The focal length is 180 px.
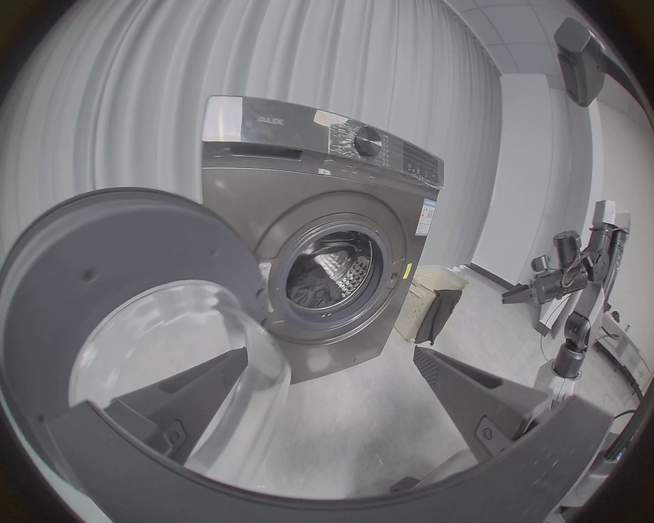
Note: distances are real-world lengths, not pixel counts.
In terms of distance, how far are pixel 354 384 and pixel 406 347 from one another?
378mm

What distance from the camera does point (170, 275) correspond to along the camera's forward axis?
13.2 cm

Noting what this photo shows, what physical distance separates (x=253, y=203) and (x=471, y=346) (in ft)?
4.337

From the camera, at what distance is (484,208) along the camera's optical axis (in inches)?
65.94

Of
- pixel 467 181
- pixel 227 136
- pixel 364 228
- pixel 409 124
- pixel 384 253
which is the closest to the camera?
pixel 227 136

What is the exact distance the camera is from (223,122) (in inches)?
8.23

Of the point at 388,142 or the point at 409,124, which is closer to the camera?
the point at 388,142

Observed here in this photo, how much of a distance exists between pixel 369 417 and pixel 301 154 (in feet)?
2.698

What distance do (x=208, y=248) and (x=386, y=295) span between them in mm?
530

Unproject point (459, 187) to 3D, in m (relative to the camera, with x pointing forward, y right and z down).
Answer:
(1.324, 1.229, -0.676)

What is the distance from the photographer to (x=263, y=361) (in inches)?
9.63

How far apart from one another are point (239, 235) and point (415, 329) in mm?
901

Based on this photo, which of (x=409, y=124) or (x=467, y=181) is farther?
(x=467, y=181)

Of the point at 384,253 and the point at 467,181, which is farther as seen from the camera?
the point at 467,181

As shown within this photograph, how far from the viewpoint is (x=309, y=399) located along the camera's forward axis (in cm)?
55.6

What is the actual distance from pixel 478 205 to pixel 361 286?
6.630ft

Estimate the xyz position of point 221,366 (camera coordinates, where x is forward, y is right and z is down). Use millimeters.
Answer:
(72, -52, 53)

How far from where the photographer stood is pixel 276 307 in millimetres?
417

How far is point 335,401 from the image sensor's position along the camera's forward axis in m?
0.561

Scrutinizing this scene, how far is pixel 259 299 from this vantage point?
1.028 feet

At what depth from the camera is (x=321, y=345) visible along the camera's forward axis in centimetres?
53.4

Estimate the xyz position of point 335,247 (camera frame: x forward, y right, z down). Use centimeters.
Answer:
(77.4, 3.7, -5.7)

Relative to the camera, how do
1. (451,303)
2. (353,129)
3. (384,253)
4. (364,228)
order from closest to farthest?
1. (353,129)
2. (364,228)
3. (384,253)
4. (451,303)
